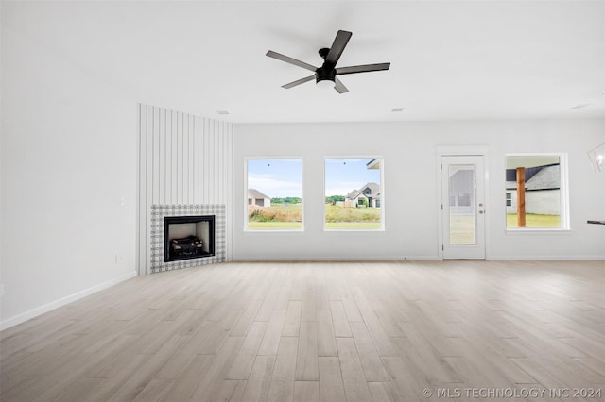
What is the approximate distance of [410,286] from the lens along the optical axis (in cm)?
408

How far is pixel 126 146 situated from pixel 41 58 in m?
1.56

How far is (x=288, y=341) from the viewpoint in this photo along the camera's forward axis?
7.95 ft

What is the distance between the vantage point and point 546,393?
1.72 meters

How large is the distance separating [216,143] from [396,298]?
4268mm

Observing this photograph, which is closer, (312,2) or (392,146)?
(312,2)

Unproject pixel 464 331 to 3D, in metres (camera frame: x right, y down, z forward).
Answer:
(1.39, 1.13, 2.59)

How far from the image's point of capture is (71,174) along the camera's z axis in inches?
138

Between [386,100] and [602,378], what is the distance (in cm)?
406

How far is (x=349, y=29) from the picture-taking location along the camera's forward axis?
2932mm

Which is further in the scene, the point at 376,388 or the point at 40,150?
the point at 40,150

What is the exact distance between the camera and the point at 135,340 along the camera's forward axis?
8.05ft

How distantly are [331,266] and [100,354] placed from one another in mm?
3787

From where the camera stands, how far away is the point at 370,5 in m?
2.58

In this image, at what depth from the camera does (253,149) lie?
6.14m

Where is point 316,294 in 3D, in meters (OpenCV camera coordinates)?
(0.17, 1.16, 3.71)

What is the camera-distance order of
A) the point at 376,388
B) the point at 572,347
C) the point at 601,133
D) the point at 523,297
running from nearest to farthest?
the point at 376,388 < the point at 572,347 < the point at 523,297 < the point at 601,133

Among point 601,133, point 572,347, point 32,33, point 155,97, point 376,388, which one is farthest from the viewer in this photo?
point 601,133

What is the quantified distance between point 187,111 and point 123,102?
1.04 meters

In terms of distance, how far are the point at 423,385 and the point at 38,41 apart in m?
4.56

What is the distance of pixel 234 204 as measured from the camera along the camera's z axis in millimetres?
6070

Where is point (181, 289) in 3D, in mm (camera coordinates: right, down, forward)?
(-1614, 1174, 3998)

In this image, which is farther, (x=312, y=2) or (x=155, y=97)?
(x=155, y=97)
